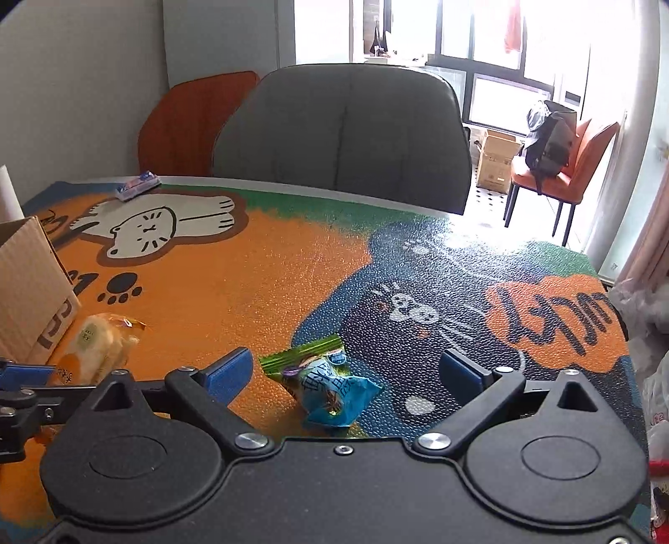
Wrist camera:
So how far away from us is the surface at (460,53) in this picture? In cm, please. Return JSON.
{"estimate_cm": 211.5}
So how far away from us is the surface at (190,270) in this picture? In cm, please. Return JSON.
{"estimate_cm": 25.8}
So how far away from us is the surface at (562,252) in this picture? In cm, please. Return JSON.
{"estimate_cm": 28.5}
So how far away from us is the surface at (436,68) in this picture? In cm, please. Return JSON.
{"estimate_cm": 228.4}
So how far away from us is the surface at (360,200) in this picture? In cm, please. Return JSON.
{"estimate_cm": 35.7}
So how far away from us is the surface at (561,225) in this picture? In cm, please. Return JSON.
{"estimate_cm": 154.8}
